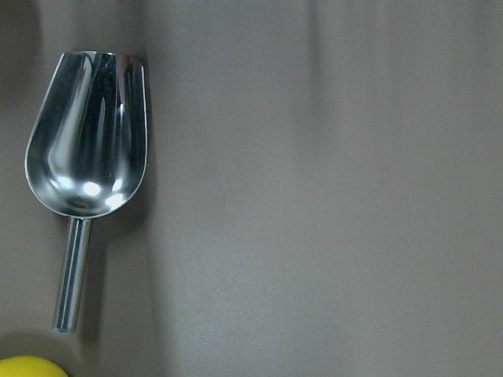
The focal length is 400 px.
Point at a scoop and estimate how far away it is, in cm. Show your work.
Location: (86, 155)
Edges: (33, 191), (135, 191)
Apparent size = 135 - 33 = 102 px
Actual size ~ 8.1 cm
Depth = focal length * actual size / apparent size = 400 * 8.1 / 102 = 31.8 cm
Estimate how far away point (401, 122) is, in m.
0.366
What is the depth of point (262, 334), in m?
0.384
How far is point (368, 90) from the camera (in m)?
0.363
